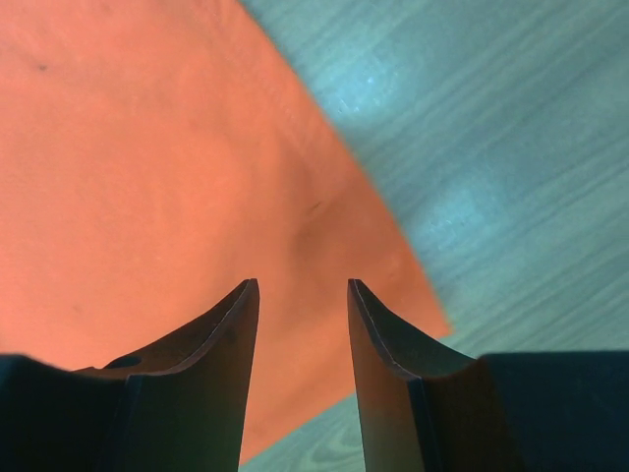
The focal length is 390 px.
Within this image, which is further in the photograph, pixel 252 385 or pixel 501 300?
pixel 252 385

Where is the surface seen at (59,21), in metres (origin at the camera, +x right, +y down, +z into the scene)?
(-0.118, -0.100, 0.175)

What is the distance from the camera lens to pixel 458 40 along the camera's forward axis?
0.167m

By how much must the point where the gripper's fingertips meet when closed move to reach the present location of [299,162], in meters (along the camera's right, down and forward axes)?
(-0.003, -0.056, 0.036)

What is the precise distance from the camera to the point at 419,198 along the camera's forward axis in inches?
7.29

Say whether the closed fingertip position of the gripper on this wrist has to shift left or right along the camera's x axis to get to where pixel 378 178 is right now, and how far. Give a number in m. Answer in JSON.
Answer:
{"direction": "right", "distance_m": 0.035}

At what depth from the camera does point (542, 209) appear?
7.19 inches

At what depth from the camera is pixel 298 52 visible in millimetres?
172

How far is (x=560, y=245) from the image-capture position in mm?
186

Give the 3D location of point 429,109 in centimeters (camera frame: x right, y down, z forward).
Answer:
(5.1, -5.8, 17.5)

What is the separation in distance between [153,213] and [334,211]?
0.301ft

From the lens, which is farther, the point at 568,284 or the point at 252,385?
the point at 252,385

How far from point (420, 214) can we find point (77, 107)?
174 millimetres

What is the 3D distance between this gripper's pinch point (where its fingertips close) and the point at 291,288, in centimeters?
5.2

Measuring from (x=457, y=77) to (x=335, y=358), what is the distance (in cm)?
15.2

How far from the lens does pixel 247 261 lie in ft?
0.651

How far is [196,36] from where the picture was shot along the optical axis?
17.3 cm

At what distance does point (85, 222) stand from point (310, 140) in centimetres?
12.4

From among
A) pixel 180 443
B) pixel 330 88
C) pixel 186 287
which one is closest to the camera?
pixel 180 443

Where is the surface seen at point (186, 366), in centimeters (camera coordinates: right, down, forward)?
(-2.4, 2.4, 7.2)

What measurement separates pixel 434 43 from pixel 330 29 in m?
0.046

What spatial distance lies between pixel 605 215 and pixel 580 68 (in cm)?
6.9

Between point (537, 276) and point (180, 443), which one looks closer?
point (180, 443)

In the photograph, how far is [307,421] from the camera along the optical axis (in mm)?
221

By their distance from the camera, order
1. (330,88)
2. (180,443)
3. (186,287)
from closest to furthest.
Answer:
(180,443), (330,88), (186,287)

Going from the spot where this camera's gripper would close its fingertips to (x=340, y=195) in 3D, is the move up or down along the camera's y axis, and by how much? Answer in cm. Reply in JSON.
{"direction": "up", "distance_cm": 4.0}

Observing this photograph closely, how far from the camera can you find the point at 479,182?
0.182m
